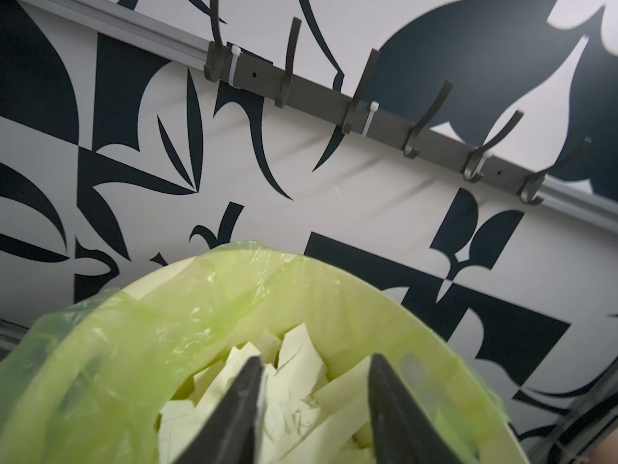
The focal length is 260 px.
- I need to know: is the surface at (170, 223) nearer the camera than the surface at (261, 121) is?
- No.
- The surface at (337, 178) or the surface at (84, 310): which one is nearer the camera?
- The surface at (84, 310).
- Range to the surface at (605, 63)?
- 11.0 in.
- what is distance of the surface at (350, 107) to the camera
- 11.1 in.
- Checking: how far is the surface at (486, 122) from my camera right now?
- 12.1 in.
